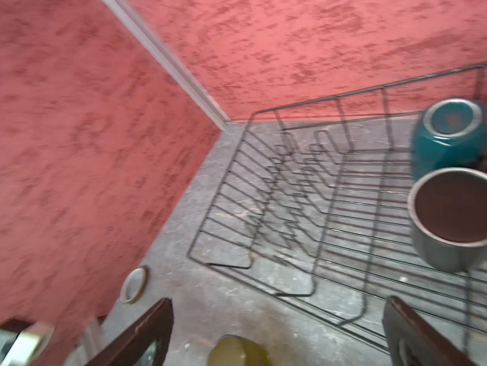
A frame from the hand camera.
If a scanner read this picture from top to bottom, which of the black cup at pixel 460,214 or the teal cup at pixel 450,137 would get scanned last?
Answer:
the black cup
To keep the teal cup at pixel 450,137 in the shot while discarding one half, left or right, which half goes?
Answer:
left
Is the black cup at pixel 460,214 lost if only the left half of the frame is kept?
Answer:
yes
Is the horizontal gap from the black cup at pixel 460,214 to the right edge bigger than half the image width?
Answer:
no
